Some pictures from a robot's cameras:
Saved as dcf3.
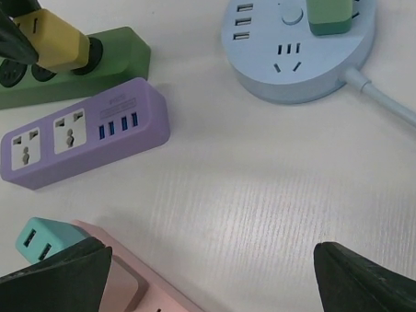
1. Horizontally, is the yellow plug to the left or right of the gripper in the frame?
left
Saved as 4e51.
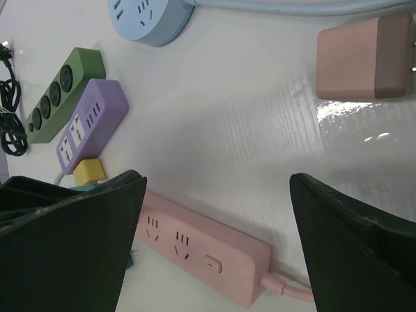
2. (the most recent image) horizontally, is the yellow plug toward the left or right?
left
